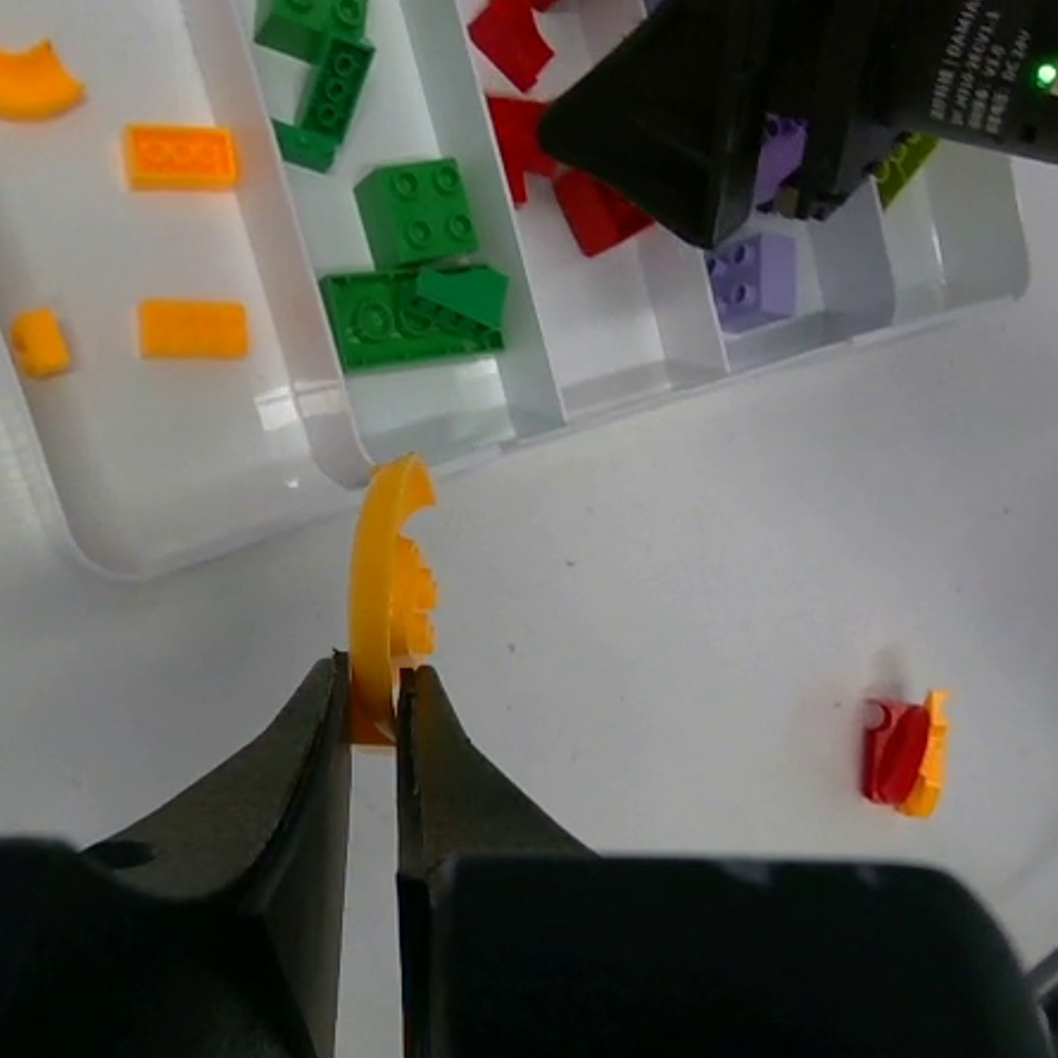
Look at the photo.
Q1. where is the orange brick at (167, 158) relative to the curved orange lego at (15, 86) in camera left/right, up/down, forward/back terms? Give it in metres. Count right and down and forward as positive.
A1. 0.039, 0.013, 0.017

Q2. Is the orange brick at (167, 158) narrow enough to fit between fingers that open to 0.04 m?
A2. Yes.

